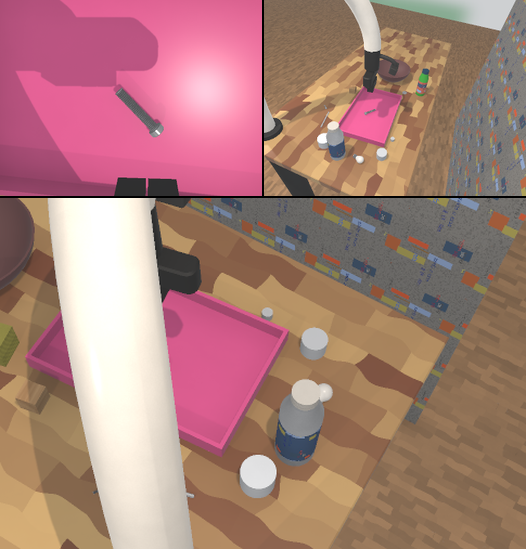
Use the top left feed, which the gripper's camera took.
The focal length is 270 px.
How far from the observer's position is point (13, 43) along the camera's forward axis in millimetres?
213

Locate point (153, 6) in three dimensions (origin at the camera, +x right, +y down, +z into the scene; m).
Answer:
(0.017, -0.068, 0.202)

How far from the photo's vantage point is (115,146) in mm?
234

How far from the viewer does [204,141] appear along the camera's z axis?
0.754ft

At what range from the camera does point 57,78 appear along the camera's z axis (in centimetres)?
21.9

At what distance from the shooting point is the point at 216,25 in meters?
0.204

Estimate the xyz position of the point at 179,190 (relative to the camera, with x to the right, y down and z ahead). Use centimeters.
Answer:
(4.5, 8.6, 24.4)

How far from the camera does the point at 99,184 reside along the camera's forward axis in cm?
24.5

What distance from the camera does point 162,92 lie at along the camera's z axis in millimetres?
219

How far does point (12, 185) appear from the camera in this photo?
23.2 cm

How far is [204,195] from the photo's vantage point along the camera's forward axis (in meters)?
0.245

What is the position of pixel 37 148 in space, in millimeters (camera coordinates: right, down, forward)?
(-81, 44, 236)
